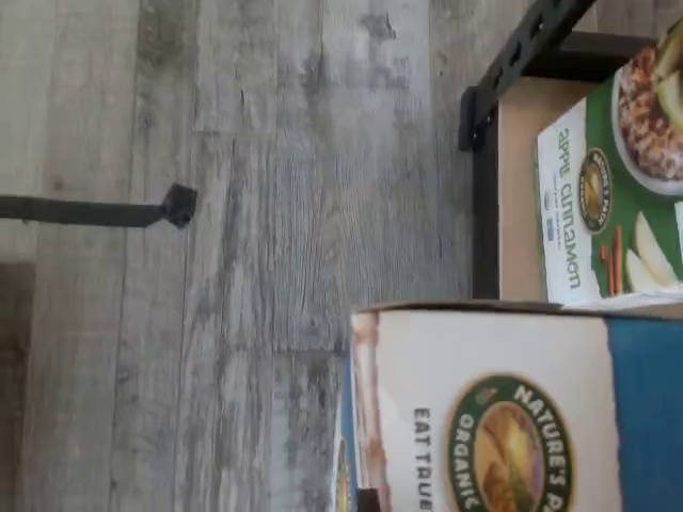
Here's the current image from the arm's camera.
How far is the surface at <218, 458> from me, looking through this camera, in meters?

The camera is 0.488 m from the surface at <218, 458>.

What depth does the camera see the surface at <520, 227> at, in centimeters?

45.8 cm from the camera.

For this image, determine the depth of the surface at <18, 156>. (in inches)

Looks like 20.3 in.

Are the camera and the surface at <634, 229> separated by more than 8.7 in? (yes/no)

Yes

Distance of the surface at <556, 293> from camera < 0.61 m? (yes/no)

Yes

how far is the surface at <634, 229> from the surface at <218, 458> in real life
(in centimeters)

Looks like 33.3 cm.

